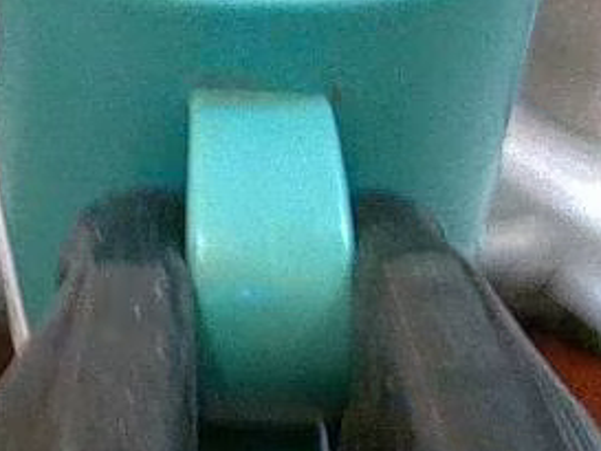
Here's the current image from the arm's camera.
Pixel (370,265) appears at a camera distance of 7.9 centimetres.
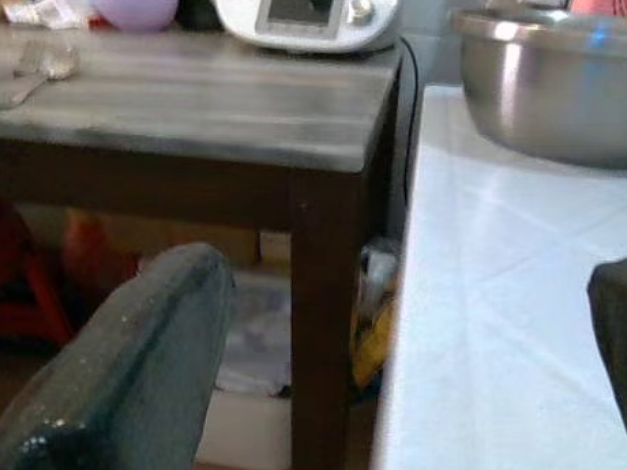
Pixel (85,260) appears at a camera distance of 118.3 centimetres.
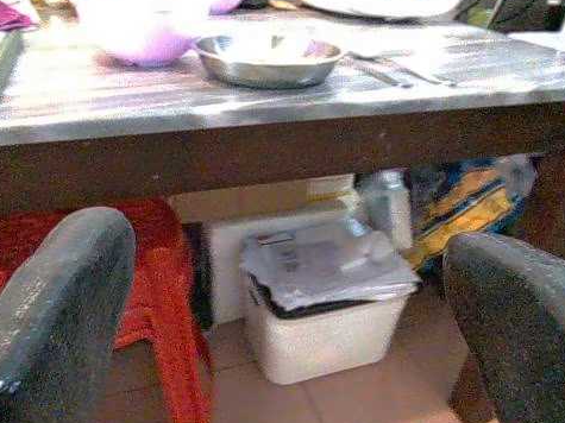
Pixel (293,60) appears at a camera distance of 55.4 centimetres.
